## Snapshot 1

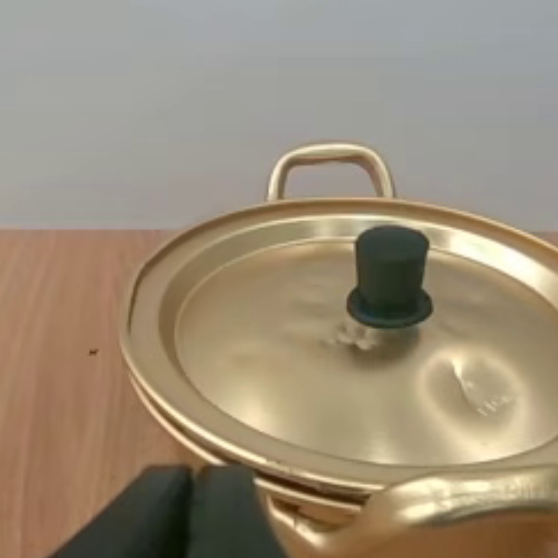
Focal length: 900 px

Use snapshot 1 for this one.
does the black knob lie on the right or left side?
Right.
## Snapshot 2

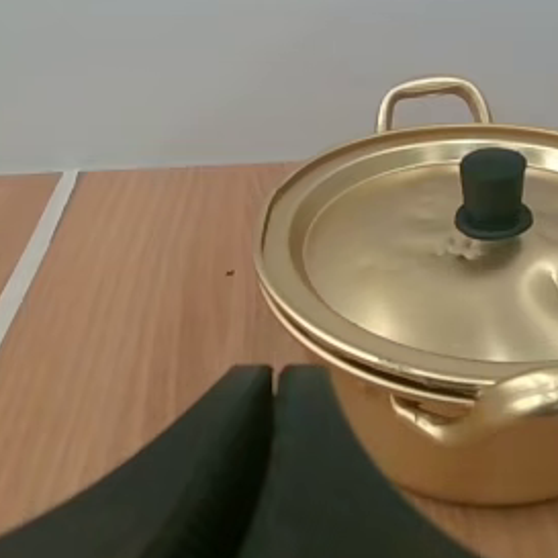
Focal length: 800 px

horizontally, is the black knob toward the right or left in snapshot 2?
Right.
